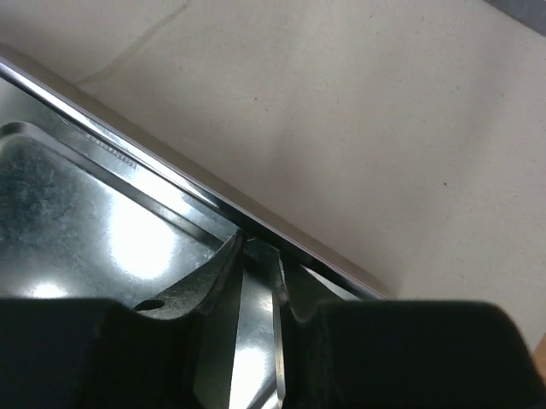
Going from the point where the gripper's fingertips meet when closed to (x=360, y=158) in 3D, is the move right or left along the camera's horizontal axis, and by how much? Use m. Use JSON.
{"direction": "right", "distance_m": 0.044}

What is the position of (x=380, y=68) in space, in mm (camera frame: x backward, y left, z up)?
(-130, -43, 53)

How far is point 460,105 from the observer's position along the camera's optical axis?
133 mm

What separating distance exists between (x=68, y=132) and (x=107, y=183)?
2.6cm

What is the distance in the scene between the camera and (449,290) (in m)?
0.154

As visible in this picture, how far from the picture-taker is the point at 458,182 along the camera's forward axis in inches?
5.56

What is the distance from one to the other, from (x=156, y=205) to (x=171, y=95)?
49mm

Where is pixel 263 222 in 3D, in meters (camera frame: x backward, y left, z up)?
(-0.143, 0.003, -0.009)

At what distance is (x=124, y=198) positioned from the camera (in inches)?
5.86

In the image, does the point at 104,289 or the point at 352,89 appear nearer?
the point at 352,89

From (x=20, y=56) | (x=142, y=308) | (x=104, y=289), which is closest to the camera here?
(x=142, y=308)

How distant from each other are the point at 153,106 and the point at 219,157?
1.34 inches

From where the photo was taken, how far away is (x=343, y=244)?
150 millimetres

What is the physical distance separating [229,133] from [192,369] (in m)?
0.097

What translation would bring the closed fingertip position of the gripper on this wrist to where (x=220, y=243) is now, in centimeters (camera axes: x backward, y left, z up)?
(-0.4, 1.7, 0.1)

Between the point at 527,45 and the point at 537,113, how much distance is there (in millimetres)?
27

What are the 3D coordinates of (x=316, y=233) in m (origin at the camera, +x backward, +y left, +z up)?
(-0.149, -0.021, -0.014)

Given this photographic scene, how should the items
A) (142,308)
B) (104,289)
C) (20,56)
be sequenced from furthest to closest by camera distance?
(104,289), (20,56), (142,308)

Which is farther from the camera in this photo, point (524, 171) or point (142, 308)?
point (524, 171)

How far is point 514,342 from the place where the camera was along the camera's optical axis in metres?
0.031

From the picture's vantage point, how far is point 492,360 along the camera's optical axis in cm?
3.0

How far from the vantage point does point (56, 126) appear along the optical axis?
0.462 ft

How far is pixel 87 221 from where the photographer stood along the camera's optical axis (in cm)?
15.1

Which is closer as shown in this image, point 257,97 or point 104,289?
point 257,97

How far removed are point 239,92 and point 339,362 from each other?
0.393 ft

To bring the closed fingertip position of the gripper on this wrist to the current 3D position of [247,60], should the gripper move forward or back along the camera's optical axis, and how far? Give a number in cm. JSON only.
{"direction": "back", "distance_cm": 1.8}

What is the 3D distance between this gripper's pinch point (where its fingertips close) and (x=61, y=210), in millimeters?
90
